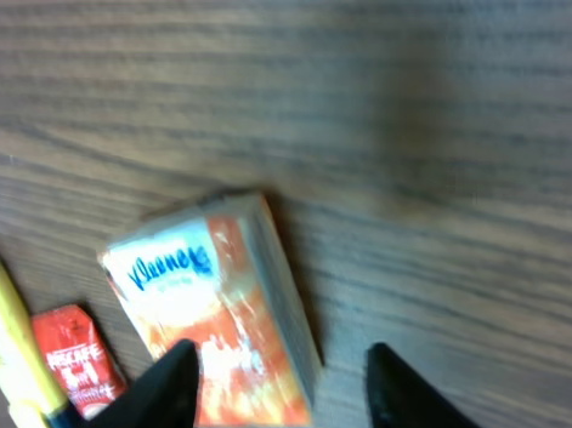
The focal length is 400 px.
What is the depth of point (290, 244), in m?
0.131
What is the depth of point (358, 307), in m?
0.134
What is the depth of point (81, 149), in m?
0.136
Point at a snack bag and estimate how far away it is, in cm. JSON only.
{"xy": [197, 268], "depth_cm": 10.7}
